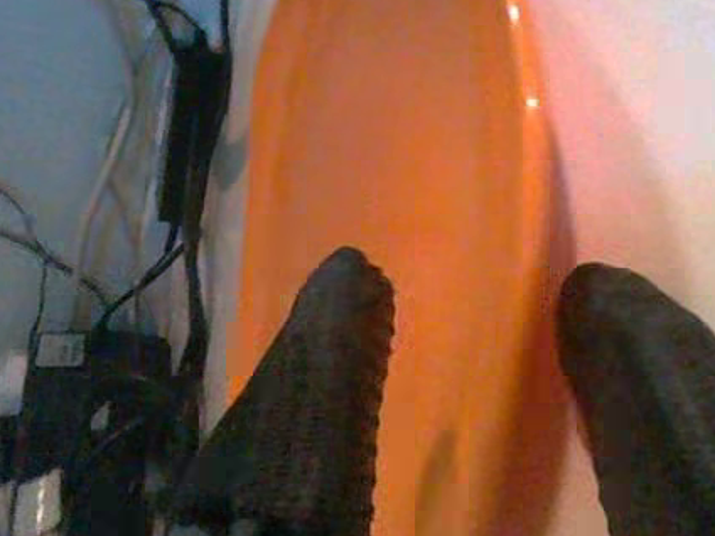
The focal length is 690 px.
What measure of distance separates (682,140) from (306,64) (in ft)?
0.60

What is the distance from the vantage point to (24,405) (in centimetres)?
50.5

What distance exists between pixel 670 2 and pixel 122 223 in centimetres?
54.2

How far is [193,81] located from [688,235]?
1.312 feet

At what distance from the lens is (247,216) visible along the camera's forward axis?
315mm

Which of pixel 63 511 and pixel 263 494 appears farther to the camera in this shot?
pixel 63 511

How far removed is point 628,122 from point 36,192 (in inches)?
20.94

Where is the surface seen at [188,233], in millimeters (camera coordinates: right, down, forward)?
(-112, -23, 466)

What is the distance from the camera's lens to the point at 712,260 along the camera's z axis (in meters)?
0.10

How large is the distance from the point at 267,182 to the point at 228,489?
24.7 centimetres

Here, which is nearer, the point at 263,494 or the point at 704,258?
the point at 263,494

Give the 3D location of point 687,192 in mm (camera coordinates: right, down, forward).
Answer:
(54, -12, 106)

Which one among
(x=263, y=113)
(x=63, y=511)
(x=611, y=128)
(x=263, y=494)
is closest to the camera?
(x=263, y=494)

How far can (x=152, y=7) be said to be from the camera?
490 mm

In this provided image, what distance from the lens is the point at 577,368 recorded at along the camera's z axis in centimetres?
9.0

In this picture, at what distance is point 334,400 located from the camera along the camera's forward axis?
0.07 metres

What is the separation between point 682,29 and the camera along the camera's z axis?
0.352 ft

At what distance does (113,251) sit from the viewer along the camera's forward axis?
1.978ft

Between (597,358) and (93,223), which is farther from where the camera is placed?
(93,223)

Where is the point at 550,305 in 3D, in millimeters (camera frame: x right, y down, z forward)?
(34, 7, 119)

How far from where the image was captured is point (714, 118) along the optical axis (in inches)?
4.02

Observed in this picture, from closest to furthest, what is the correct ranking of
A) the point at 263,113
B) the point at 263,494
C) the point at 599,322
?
the point at 263,494, the point at 599,322, the point at 263,113

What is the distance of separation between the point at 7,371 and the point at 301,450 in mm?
544
